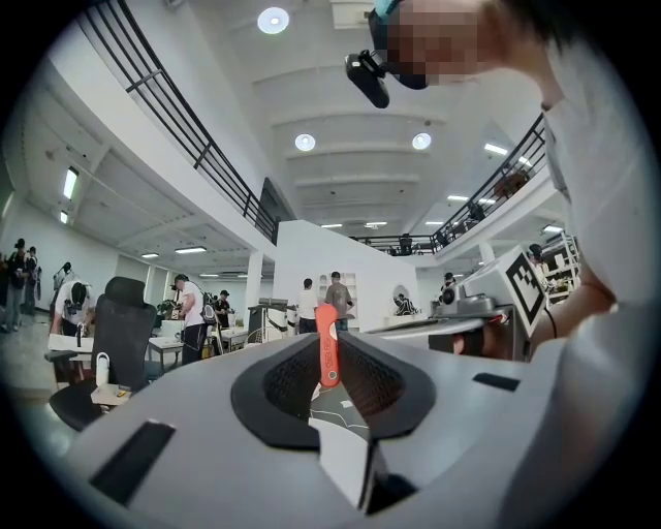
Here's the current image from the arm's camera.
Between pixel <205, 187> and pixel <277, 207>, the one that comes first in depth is pixel <205, 187>.
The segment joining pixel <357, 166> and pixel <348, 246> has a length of 11 feet.
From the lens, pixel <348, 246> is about 14 feet away.
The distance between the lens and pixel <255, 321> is 8 feet.
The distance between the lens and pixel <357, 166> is 17 feet.
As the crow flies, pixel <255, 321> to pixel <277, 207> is 17 feet.
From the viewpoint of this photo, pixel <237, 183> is 10 feet away.
